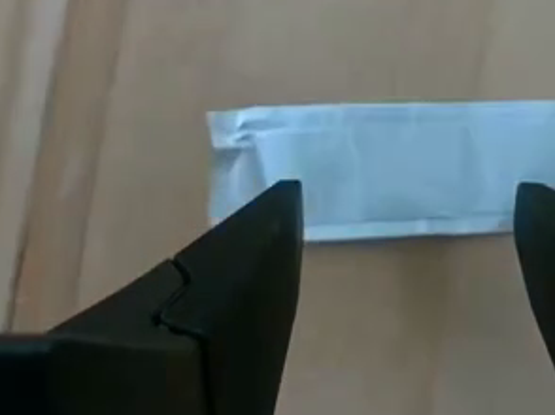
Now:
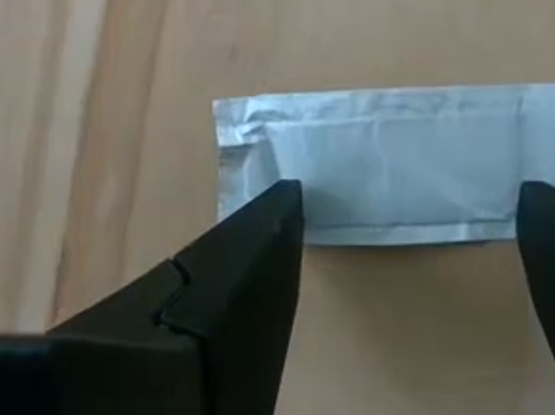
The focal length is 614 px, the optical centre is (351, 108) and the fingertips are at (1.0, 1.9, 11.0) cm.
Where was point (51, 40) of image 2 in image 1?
[15, 32]
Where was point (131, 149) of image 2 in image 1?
[93, 136]
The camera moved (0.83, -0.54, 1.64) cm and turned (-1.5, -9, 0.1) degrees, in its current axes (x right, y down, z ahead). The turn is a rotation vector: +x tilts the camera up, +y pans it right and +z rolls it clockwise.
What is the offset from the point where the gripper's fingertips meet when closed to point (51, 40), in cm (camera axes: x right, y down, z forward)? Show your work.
Same point in image 1: (15, 32)
Lens distortion: small
Without the rotation = (15, 32) rotated by (1.5, 9, -0.1) degrees = (130, 22)
Parallax in x = 130 - 51 = 79 px
Pixels from centre = 130 - 351 = -221 px
Depth = (focal length * move right - pixels from centre * move ahead) / parallax = (614 * 0.83 - (-221) * 1.64) / 79 = (509.62 - (-362.44)) / 79 = 872.06 / 79 = 11.0 cm
Right of the camera = (x - centre x) * depth / focal length = (51 - 351) * 11.0 / 614 = -5.4 cm
Down from the camera = (y - centre y) * depth / focal length = (40 - 108) * 11.0 / 614 = -1.2 cm
Offset = (right, down, depth) - fingertips = (-5.4, -1.2, 11.0) - (1.0, 1.9, 11.0) = (-6.4, -3.1, 0.0) cm
Would the fingertips close on that exact spot? no
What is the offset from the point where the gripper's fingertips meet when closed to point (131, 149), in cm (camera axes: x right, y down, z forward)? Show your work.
Same point in image 1: (93, 136)
Lens distortion: small
Without the rotation = (93, 136) rotated by (1.5, 9, -0.1) degrees = (200, 119)
Parallax in x = 200 - 131 = 69 px
Pixels from centre = 200 - 351 = -151 px
Depth = (focal length * move right - pixels from centre * move ahead) / parallax = (614 * 0.83 - (-151) * 1.64) / 69 = (509.62 - (-247.64)) / 69 = 757.26 / 69 = 11.0 cm
Right of the camera = (x - centre x) * depth / focal length = (131 - 351) * 11.0 / 614 = -3.9 cm
Down from the camera = (y - centre y) * depth / focal length = (149 - 108) * 11.0 / 614 = 0.7 cm
Offset = (right, down, depth) - fingertips = (-3.9, 0.7, 11.0) - (1.0, 1.9, 11.0) = (-4.9, -1.2, 0.0) cm
Would the fingertips close on that exact spot? maybe
